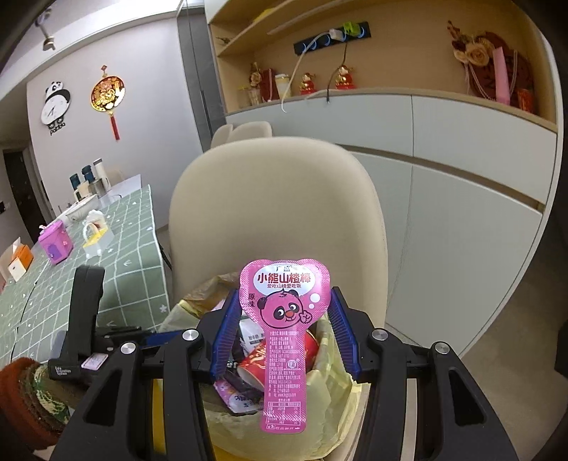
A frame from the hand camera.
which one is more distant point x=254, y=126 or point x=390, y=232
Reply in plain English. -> Depth comparison of point x=254, y=126 and point x=390, y=232: the farther is point x=254, y=126.
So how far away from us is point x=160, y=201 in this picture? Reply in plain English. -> The photo places point x=160, y=201 at a depth of 2.022 meters.
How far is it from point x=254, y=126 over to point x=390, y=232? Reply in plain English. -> Between point x=254, y=126 and point x=390, y=232, the distance is 0.667 meters.
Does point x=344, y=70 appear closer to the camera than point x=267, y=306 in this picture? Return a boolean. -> False
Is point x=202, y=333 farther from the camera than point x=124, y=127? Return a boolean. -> False
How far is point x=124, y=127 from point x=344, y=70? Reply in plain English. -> Between point x=124, y=127 and point x=344, y=70, the distance is 1.978 meters.
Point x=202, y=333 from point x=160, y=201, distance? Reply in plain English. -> Measured in 3D, the distance from point x=202, y=333 to point x=160, y=201 is 2.359 meters.
